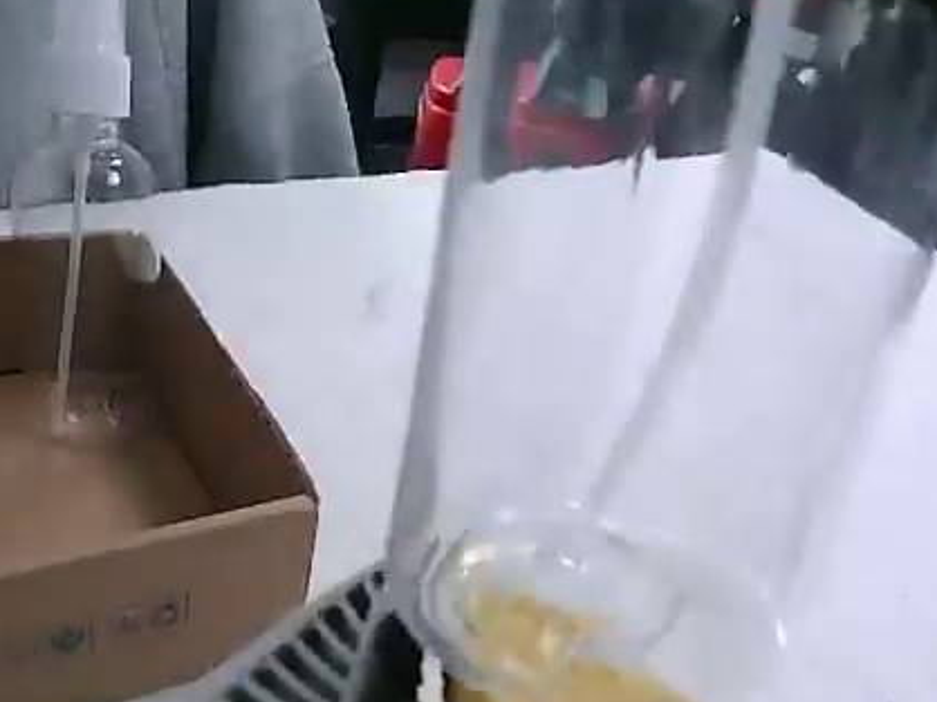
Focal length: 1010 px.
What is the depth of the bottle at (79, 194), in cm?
28.8
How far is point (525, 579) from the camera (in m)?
0.114
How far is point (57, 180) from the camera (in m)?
0.293
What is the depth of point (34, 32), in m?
0.427
